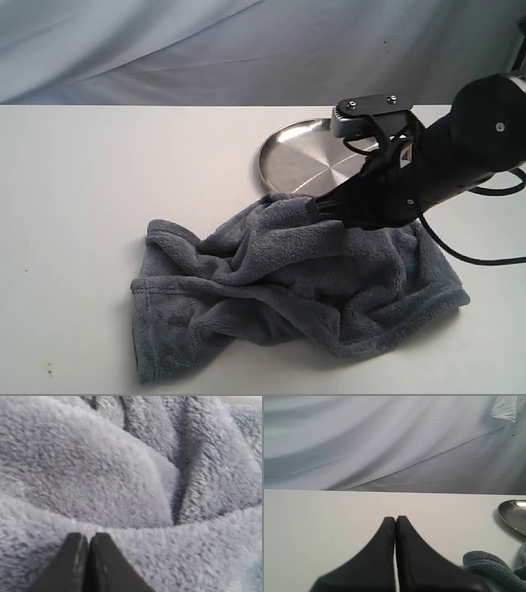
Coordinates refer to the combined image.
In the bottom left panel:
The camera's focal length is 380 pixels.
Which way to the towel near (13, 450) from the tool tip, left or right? left
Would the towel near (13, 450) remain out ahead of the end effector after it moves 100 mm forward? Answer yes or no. no
